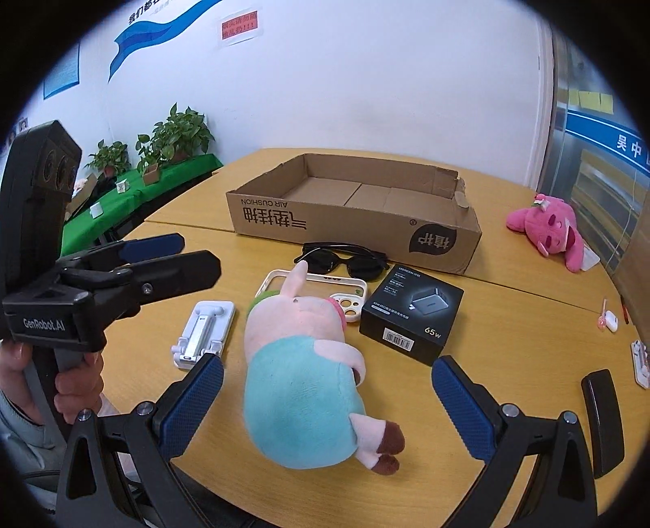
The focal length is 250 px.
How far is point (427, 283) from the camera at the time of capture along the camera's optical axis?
302 mm

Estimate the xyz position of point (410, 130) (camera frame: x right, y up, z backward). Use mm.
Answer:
(366, 654, -894)

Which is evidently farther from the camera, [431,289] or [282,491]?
[431,289]

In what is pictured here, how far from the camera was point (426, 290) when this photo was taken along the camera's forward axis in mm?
293

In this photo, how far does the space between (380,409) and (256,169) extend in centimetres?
87.9

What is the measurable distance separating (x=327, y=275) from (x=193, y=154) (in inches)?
52.20

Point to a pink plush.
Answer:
(553, 228)

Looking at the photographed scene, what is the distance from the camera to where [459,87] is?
26.83 inches

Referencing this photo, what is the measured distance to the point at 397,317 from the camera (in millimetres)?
267

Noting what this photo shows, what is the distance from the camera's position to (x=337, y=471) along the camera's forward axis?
18.2 cm

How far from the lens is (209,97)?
3.285 ft

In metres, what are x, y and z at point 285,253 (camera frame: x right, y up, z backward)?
(-0.072, 0.049, -0.437)

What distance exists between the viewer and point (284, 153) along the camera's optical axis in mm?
1023

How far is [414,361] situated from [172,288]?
260 millimetres

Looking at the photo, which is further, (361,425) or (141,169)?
(141,169)

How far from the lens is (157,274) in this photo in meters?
0.095

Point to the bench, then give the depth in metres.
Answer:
(508, 325), 0.299 metres

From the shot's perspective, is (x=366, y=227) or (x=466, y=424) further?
(x=366, y=227)

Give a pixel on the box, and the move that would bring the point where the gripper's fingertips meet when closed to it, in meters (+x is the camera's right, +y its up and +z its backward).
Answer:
(354, 219), offset (0.040, 0.127, -0.230)

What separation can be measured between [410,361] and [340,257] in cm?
21.0
